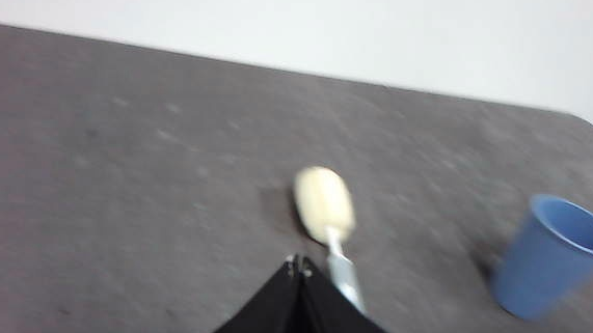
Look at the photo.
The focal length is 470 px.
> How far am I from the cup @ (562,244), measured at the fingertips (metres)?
Approximately 0.364 m.
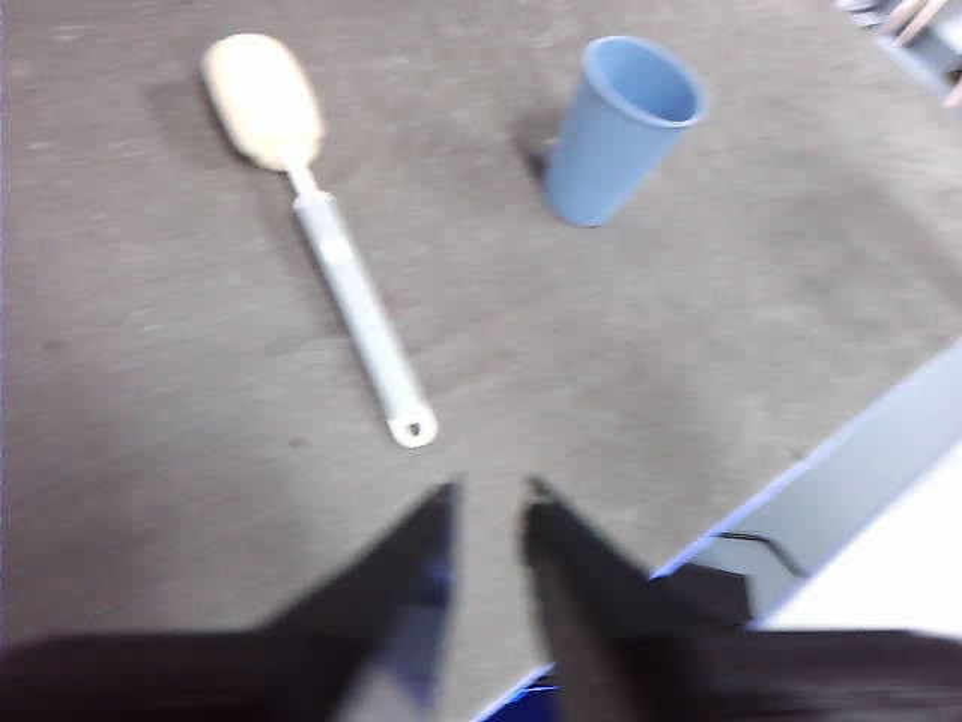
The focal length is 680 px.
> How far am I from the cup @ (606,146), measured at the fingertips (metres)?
Approximately 0.349 m.
